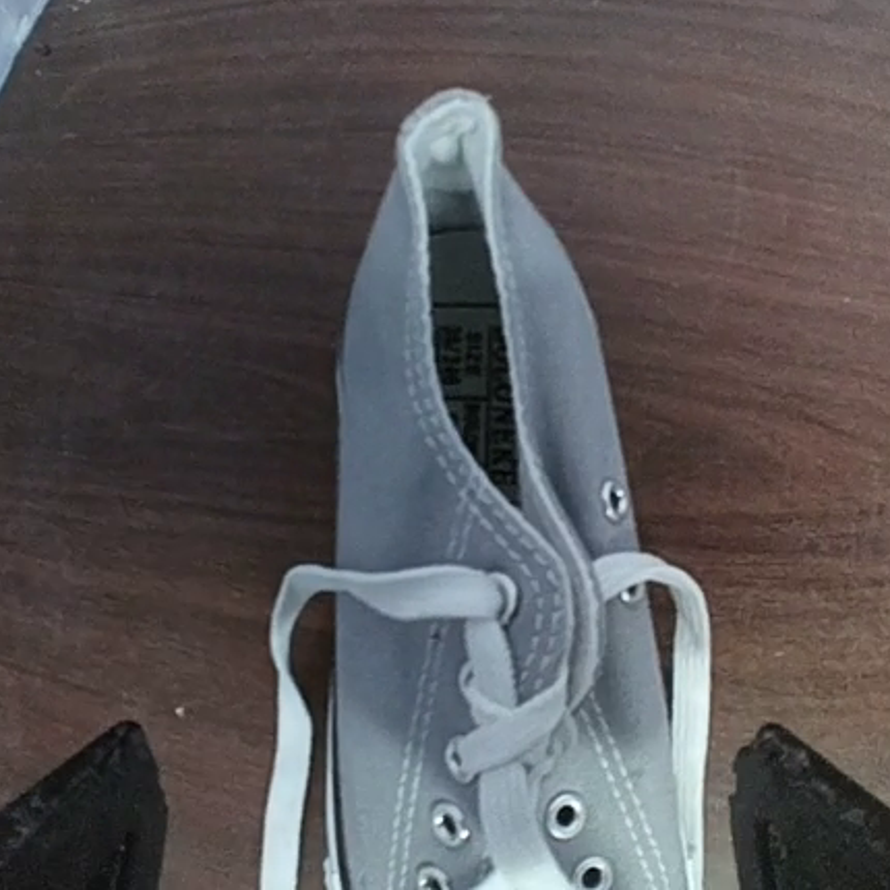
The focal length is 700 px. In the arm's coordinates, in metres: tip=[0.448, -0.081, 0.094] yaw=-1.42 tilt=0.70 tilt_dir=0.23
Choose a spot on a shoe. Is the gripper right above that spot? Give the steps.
Shoe: at (508, 756)
Spot straight below the gripper: (455, 749)
Offset right in the picture ≈ 0.009 m
Offset up in the picture ≈ 0.000 m
Picture right, in the arm's axes = (cos(yaw), sin(yaw)) = (cos(-1.42), sin(-1.42)) = (0.150, -0.989)
Picture up, in the arm's axes = (-sin(yaw), cos(yaw)) = (0.989, 0.150)
Move = offset right × picture right + offset up × picture up = 0.009 × (0.150, -0.989) + 0.000 × (0.989, 0.150) = (0.001, -0.009) m
Target = tip + move = (0.448, -0.081) + (0.001, -0.009) = (0.449, -0.090) m
Length of the move = √(0.001² + (-0.009)²) = 0.009 m
Lined up (within 0.02 m)? 0.009 < 0.02, so yes
